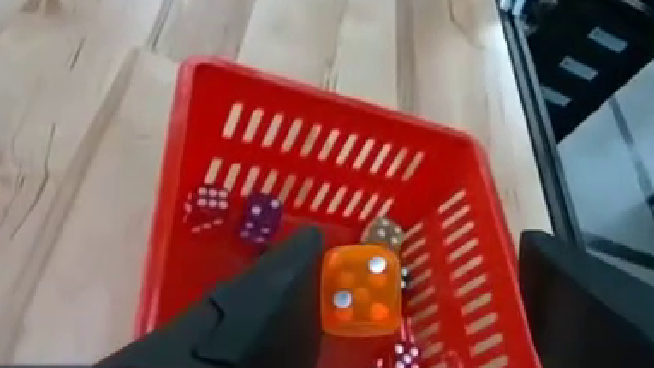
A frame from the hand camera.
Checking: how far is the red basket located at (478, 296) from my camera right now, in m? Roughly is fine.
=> 0.19 metres
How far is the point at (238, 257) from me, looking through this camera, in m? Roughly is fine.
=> 0.20 metres
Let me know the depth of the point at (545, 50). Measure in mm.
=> 580 millimetres
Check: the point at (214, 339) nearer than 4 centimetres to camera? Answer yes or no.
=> no
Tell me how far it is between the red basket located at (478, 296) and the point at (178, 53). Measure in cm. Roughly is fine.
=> 17 centimetres
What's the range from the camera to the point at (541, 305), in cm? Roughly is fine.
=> 9 centimetres
